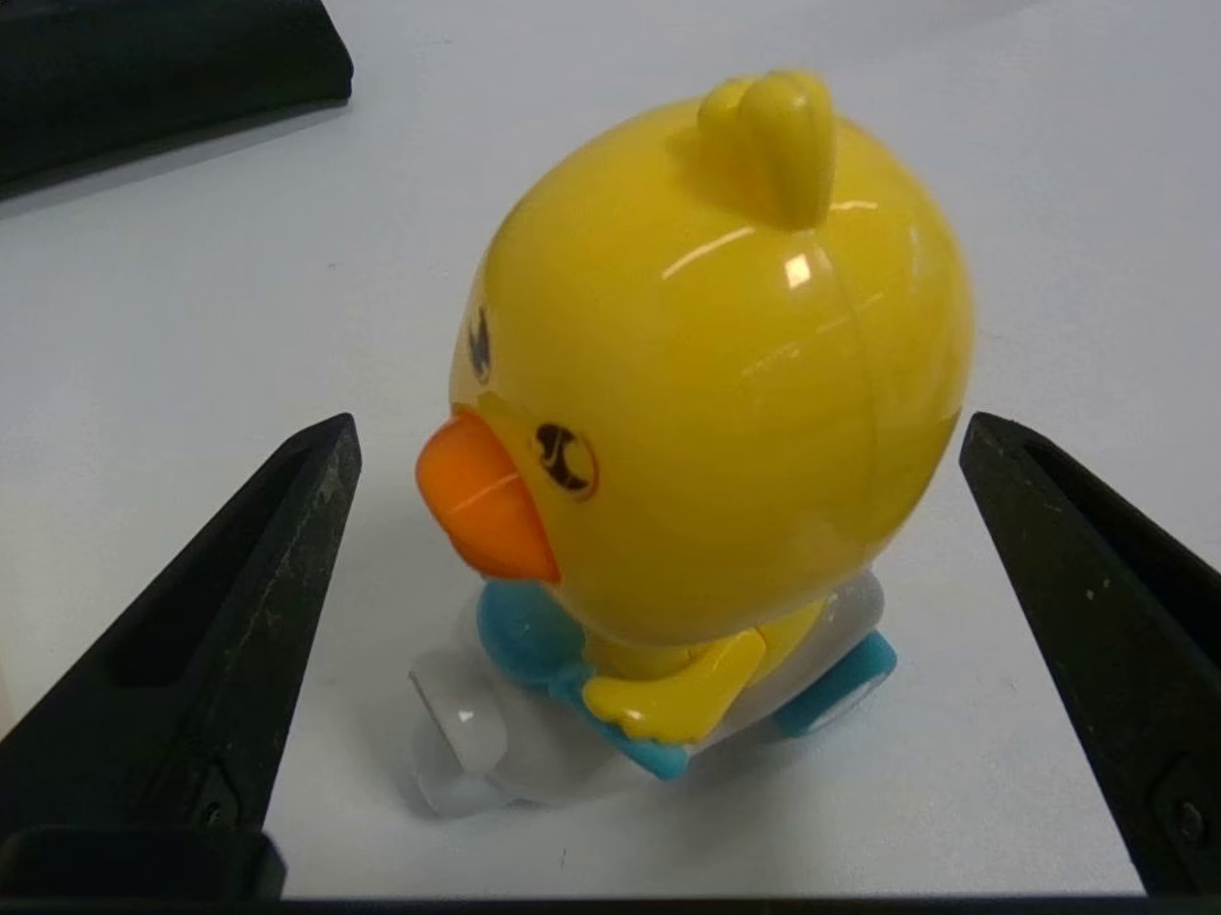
I'd like to know the width of the yellow duck toy. Round it.

5 cm

Report the depth value at the yellow duck toy. Round it.

The depth is 7 cm.

